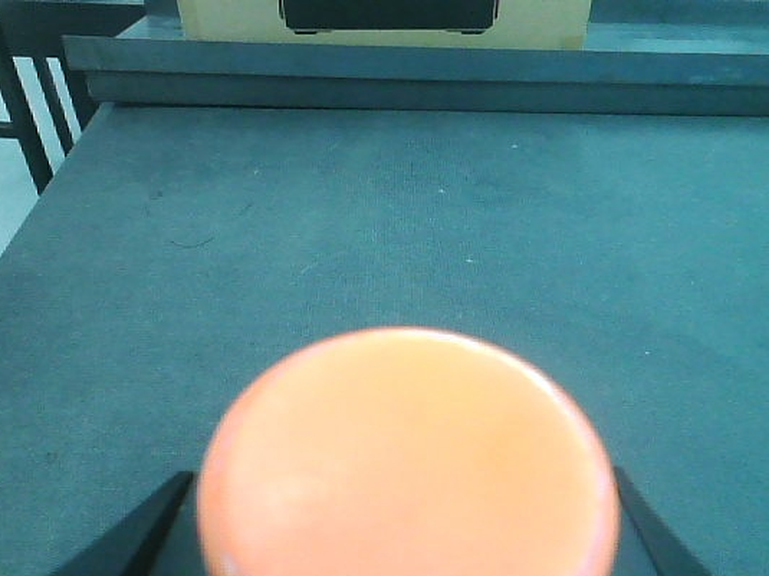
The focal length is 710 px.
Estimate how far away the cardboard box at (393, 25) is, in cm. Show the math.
Physical size ~ 44.2 cm
Endpoints: (183, 25), (585, 25)
Apparent size = 585 - 183 = 402 px
Distance from the camera = focal length * physical size / apparent size = 710 * 44.2 / 402 = 78.1 cm
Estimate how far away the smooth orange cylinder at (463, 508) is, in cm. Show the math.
Physical size ~ 4.7 cm
Endpoints: (199, 508), (617, 508)
Apparent size = 617 - 199 = 418 px
Distance from the camera = focal length * physical size / apparent size = 710 * 4.7 / 418 = 8.0 cm
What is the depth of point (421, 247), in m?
0.656
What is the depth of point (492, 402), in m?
0.089
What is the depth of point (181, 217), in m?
0.688
